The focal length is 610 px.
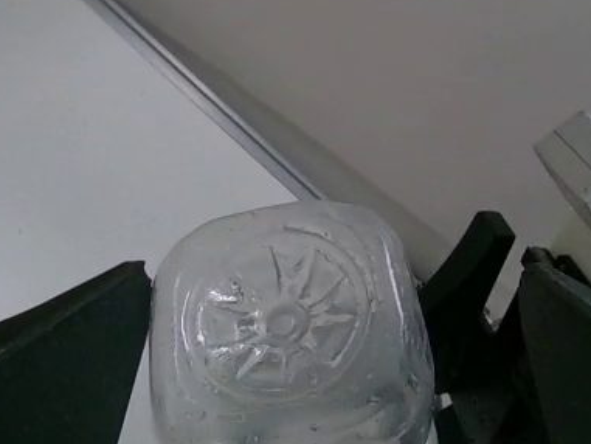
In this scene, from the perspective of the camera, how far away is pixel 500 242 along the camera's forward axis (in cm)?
24.5

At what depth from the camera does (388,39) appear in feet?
2.33

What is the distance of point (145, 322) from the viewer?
5.89 inches

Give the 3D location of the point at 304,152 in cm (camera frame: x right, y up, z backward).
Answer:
(1.4, 9.2, -80.9)

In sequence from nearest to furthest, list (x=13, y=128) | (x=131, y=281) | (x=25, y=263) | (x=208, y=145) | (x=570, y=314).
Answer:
(x=570, y=314) → (x=131, y=281) → (x=25, y=263) → (x=13, y=128) → (x=208, y=145)

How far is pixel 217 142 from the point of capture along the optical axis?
2.386ft

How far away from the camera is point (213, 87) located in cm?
80.0

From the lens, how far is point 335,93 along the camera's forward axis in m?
0.77

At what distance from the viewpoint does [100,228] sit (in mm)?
571

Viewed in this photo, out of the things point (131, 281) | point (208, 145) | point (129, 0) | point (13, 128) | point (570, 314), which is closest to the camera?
point (570, 314)

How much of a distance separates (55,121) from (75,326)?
545mm

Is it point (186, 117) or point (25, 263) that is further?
point (186, 117)

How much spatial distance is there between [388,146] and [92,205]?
0.37m

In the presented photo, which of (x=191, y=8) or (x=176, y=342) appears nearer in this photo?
(x=176, y=342)

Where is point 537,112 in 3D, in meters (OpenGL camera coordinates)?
(0.283, 0.128, -0.682)

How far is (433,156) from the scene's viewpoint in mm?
755

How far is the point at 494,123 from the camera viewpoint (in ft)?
2.32

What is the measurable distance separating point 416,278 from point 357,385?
716 mm

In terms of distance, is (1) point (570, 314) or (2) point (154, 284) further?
(2) point (154, 284)

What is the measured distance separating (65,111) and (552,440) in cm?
59.9

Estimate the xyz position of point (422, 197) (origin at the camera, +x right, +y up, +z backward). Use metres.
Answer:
(0.168, 0.032, -0.788)

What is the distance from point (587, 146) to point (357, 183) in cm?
61.2

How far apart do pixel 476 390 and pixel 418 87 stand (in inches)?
20.14
